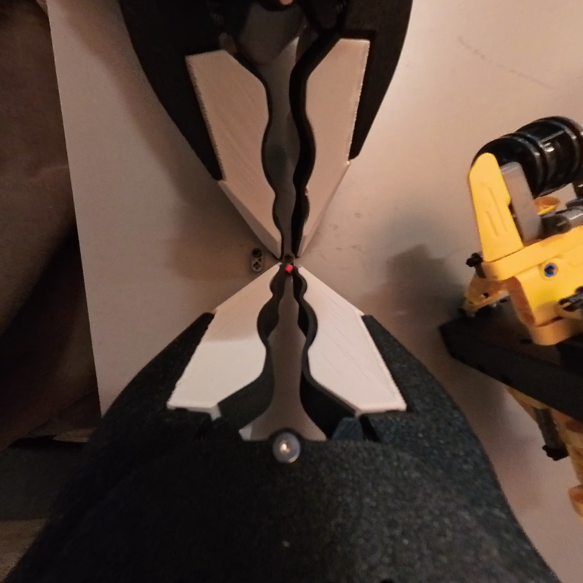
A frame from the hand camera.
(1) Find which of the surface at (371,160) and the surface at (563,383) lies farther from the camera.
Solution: the surface at (371,160)
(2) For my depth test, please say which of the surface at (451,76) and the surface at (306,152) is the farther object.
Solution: the surface at (451,76)
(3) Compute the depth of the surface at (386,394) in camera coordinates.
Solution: about 6.7 centimetres
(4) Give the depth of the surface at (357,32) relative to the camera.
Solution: about 8.6 centimetres
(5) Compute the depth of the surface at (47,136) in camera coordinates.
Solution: about 15.9 centimetres
